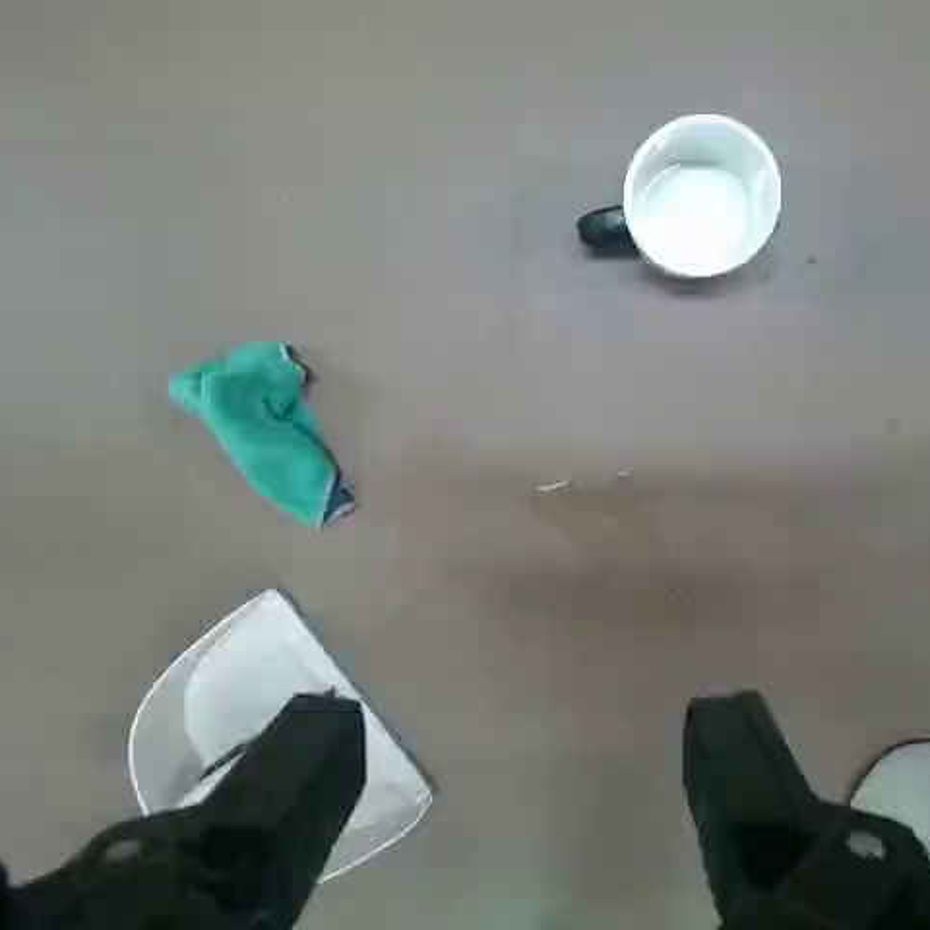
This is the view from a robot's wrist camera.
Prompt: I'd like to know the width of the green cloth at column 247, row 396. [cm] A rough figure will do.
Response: 7 cm

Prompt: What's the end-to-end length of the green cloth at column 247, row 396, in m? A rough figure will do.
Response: 0.15 m

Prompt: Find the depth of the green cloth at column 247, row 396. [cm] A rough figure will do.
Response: 53 cm

